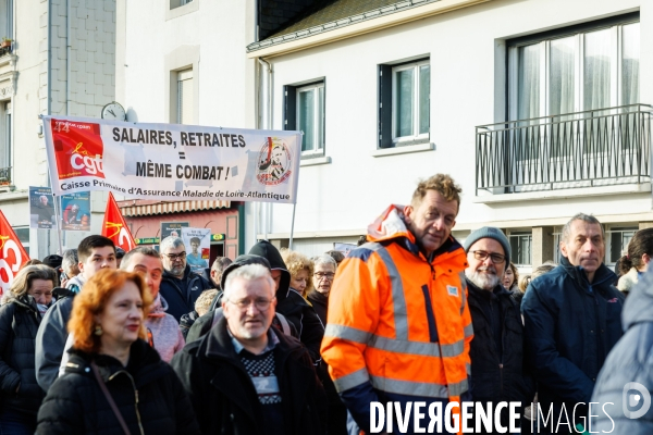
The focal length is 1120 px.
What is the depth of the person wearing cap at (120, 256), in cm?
980.5
